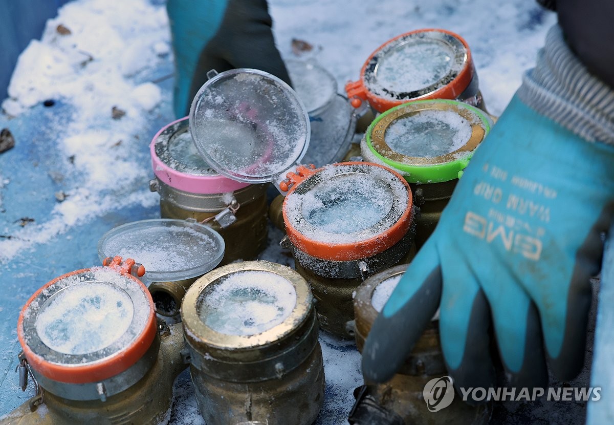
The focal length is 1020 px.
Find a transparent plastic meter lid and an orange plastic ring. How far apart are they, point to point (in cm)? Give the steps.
Transparent plastic meter lid: at (166, 248), depth ≈ 72.7 cm
Orange plastic ring: at (95, 366), depth ≈ 60.4 cm
Gap across the image ≈ 7.0 cm
Depth gap = 72.7 - 60.4 = 12.3 cm
Distance = sqrt(gap across the image^2 + depth gap^2) = sqrt(7.0^2 + 12.3^2) = 14.2 cm
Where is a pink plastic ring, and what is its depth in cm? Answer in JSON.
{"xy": [188, 178], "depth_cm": 73.7}
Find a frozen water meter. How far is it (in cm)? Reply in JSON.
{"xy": [417, 70], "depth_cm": 81.4}
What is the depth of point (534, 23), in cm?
106.3
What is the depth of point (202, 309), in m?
0.632
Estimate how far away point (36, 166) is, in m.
0.894
